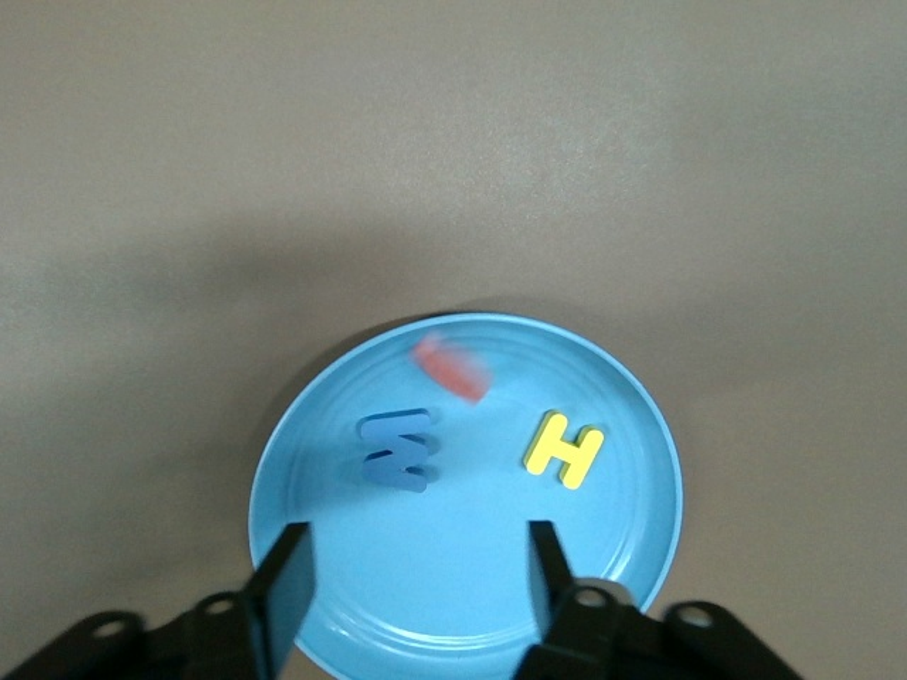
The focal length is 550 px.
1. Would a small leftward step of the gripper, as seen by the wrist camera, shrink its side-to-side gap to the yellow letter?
no
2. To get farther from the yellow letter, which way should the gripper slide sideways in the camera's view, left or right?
left
